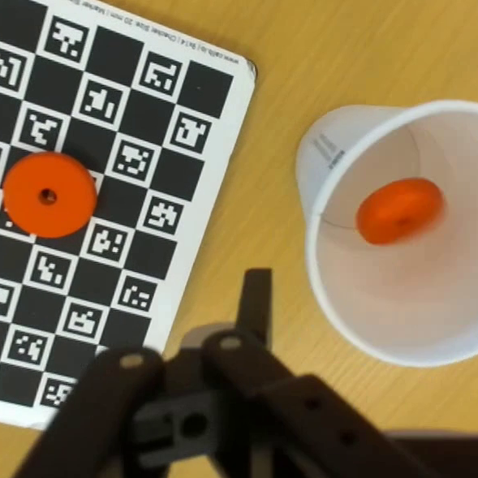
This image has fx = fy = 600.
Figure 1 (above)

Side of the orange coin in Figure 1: right.
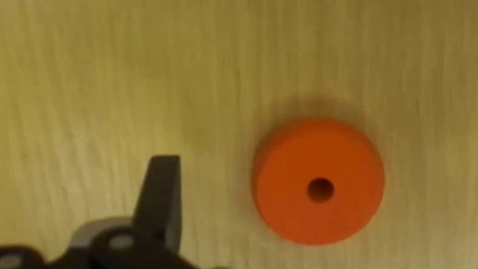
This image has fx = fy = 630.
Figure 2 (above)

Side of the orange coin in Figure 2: right.
